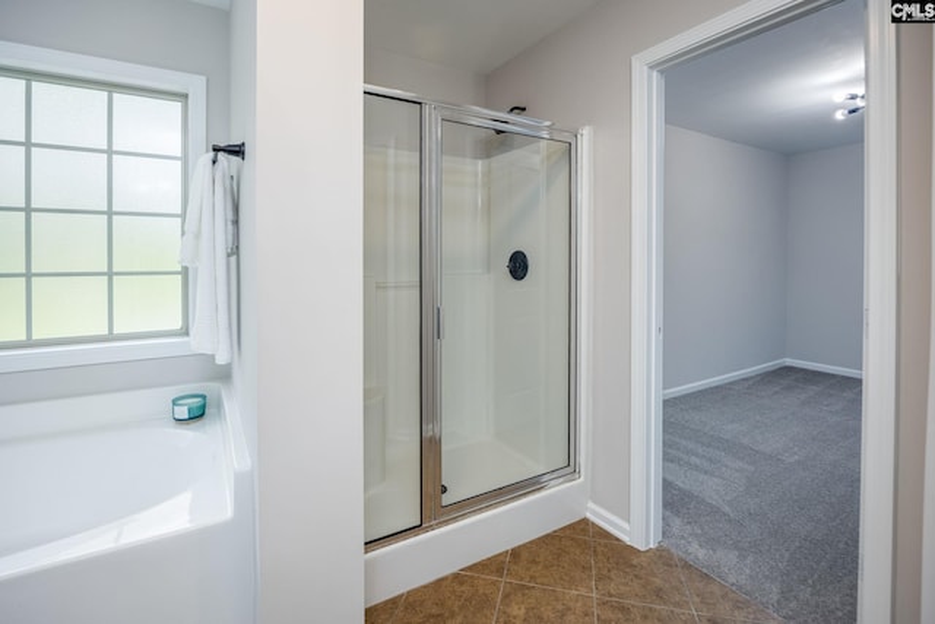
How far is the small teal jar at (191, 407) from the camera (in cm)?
206.8
